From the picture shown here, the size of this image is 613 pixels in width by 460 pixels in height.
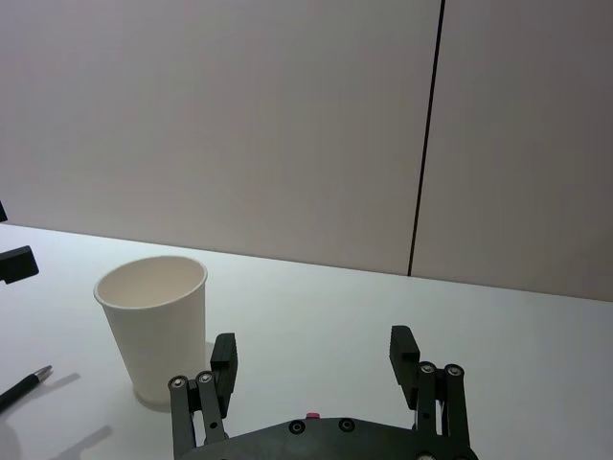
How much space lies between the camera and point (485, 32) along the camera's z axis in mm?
391

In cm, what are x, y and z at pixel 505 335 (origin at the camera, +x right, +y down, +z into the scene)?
(22.3, 11.7, 41.6)

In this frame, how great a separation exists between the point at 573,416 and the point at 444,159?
290 millimetres

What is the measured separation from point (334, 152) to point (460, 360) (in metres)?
0.287

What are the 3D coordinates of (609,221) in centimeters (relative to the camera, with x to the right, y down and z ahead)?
(35.4, -1.0, 43.4)

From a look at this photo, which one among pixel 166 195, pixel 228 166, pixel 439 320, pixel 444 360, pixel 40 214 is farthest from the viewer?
pixel 40 214

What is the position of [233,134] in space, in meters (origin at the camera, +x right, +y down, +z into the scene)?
(-0.099, -0.133, 0.524)

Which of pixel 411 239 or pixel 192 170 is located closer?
pixel 411 239

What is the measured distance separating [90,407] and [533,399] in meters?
0.409

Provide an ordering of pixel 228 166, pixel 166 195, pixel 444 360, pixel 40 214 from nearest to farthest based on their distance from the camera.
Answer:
pixel 444 360, pixel 228 166, pixel 166 195, pixel 40 214

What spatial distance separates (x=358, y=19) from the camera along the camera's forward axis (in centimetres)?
41.9

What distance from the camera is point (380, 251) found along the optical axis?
1.769ft

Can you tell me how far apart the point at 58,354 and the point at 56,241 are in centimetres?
30.0

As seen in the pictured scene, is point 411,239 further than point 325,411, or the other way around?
point 411,239

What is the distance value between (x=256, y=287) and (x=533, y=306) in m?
0.348

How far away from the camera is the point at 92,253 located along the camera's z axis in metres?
0.594

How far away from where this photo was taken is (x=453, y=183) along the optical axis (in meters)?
0.468

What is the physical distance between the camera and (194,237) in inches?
24.53

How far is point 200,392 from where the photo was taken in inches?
5.23

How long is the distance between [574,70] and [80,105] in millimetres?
640

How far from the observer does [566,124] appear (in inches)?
15.92

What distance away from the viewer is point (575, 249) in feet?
1.506

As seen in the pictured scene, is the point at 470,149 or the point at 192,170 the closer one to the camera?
the point at 470,149
